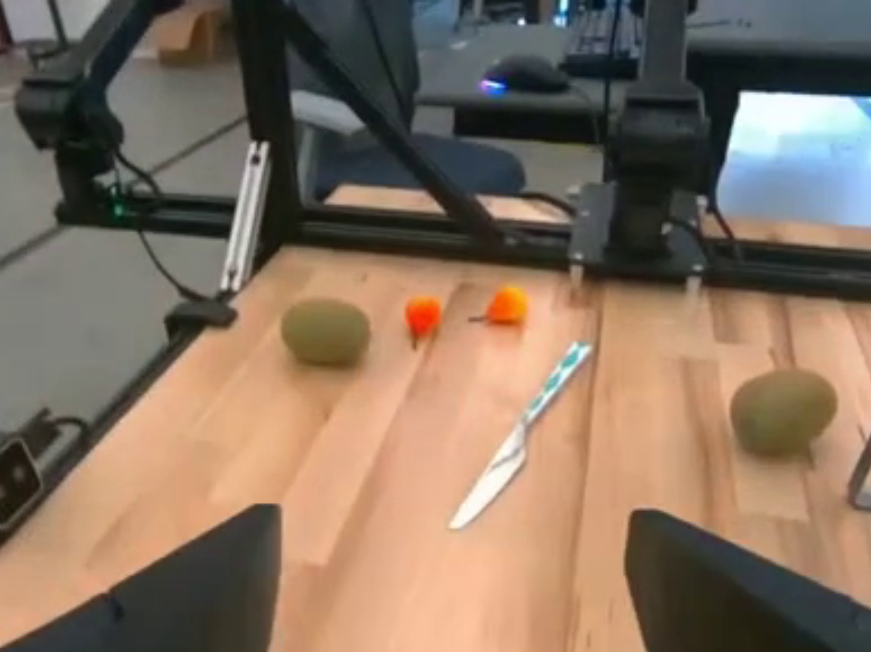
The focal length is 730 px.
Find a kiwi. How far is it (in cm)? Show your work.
Pixel: (782, 403)
Opposite edges: (730, 412), (833, 412)
Span in pixels = 833 - 730 = 103 px
Physical span ≈ 6.4 cm
Depth = focal length · physical span / span in pixels = 730 · 6.4 / 103 = 45.4 cm
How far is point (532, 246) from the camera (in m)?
0.714
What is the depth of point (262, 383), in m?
0.571
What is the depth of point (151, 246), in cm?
80.5
